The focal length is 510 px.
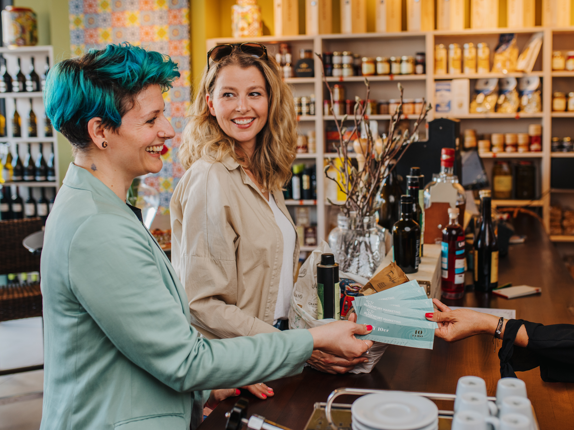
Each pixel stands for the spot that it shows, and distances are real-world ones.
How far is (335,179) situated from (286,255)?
0.30 m

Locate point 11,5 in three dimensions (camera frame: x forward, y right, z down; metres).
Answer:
(5.24, -2.84, -2.16)

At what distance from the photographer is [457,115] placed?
456cm

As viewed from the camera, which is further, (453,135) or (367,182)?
(453,135)

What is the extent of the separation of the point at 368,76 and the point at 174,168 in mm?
2025

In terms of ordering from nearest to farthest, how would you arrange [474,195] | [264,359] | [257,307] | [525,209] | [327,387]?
[264,359] < [327,387] < [257,307] < [474,195] < [525,209]

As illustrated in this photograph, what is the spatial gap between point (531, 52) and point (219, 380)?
4.45 meters

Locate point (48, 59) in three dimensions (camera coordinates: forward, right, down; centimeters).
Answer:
(502, -236, -154)

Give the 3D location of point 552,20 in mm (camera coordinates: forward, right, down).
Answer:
(4386, 2290, -1681)

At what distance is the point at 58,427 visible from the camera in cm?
94

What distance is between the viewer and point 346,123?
4890mm

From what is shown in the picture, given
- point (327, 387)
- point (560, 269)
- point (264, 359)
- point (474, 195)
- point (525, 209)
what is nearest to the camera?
point (264, 359)

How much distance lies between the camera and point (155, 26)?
481 centimetres

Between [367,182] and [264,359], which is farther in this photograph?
[367,182]

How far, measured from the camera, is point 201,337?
99cm

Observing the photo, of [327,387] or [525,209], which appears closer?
[327,387]

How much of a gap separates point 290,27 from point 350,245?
354 cm

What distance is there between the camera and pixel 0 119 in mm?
5017

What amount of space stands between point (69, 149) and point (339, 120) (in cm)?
258

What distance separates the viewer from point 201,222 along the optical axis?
4.70 ft

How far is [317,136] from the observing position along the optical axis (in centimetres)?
479

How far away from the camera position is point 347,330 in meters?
1.10

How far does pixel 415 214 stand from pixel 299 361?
877 millimetres
